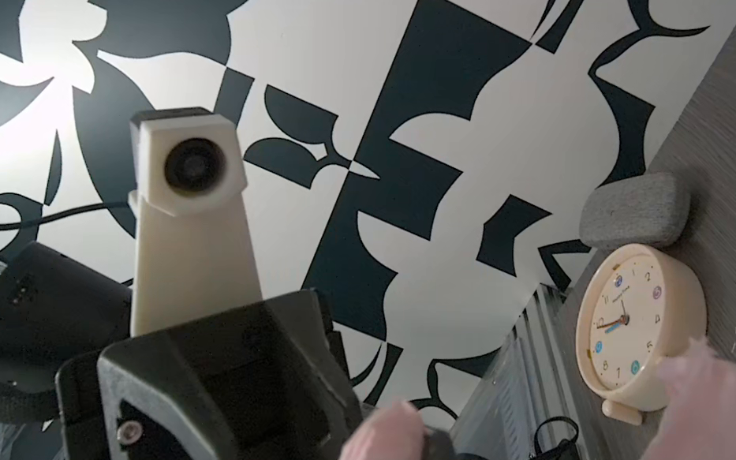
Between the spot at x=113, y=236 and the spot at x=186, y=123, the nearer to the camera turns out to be the spot at x=186, y=123.
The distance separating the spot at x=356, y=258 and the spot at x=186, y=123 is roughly 508 millimetres.
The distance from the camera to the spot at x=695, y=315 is 389 millimetres.
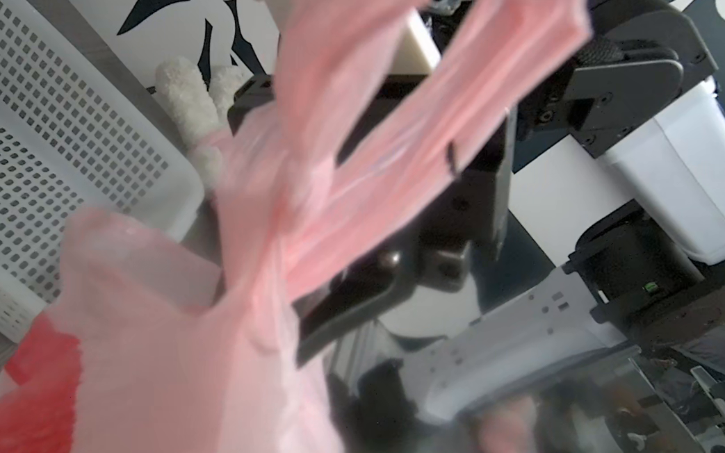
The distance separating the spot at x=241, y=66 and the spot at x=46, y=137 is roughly 360 millimetres.
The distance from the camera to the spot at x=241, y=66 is 750 millimetres.
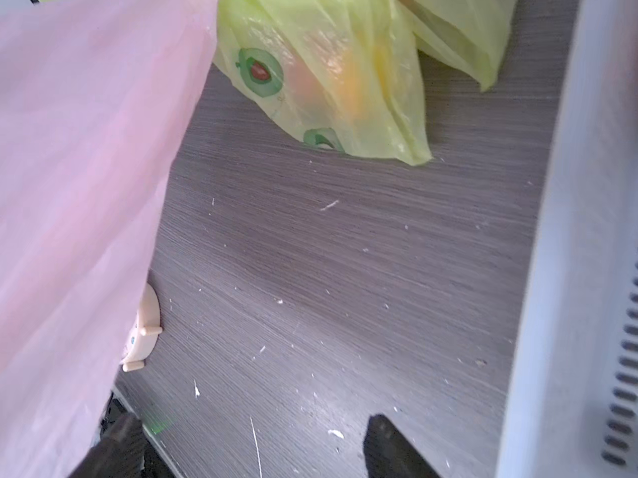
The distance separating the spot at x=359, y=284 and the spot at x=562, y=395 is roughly 168 millimetres.
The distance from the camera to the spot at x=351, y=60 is 243 millimetres.
